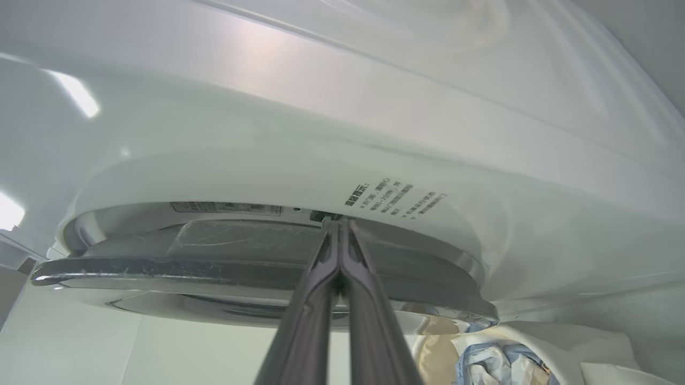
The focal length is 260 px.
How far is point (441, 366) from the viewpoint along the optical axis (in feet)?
1.575

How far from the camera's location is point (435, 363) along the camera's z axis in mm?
478
